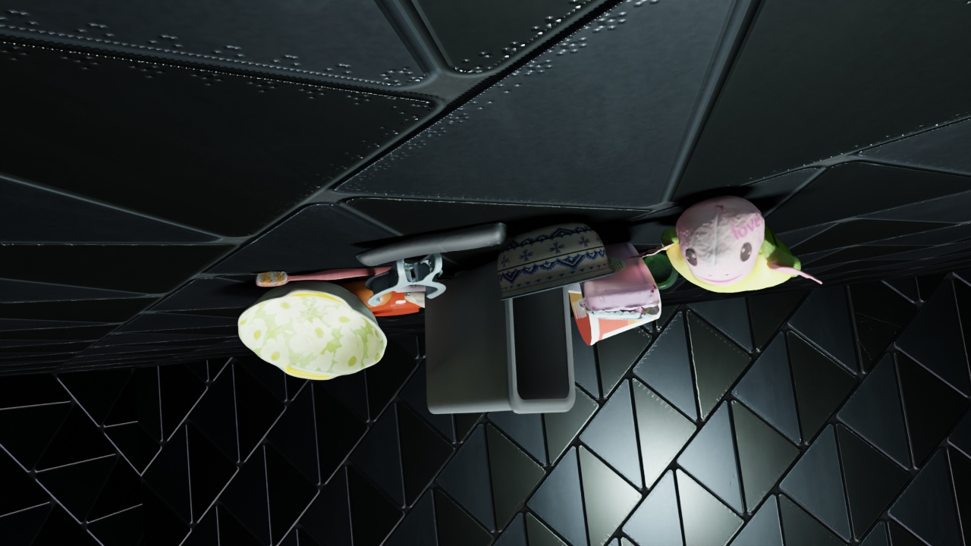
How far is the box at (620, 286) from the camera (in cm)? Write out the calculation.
Opposite edges: (580, 285), (656, 285)
Actual size ≈ 8.7 cm
Apparent size = 656 − 580 = 76 px
Focal length ≈ 700 px
Distance = focal length × actual size ÷ apparent size = 700 × 8.7 ÷ 76 = 80.1 cm
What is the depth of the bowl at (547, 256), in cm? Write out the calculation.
Opposite edges: (497, 271), (603, 244)
Actual size ≈ 10.9 cm
Apparent size = √((603 − 497)² + (271 − 244)²) = 109 px
Distance = focal length × actual size ÷ apparent size = 700 × 10.9 ÷ 109 = 70.0 cm
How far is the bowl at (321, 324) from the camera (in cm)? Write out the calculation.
Opposite edges: (238, 335), (385, 335)
Actual size ≈ 19.5 cm
Apparent size = 385 − 238 = 147 px
Distance = focal length × actual size ÷ apparent size = 700 × 19.5 ÷ 147 = 92.9 cm
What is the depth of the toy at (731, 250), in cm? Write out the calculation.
Opposite edges: (642, 254), (821, 282)
Actual size ≈ 18.6 cm
Apparent size = √((821 − 642)² + (282 − 254)²) = 181 px
Distance = focal length × actual size ÷ apparent size = 700 × 18.6 ÷ 181 = 71.9 cm
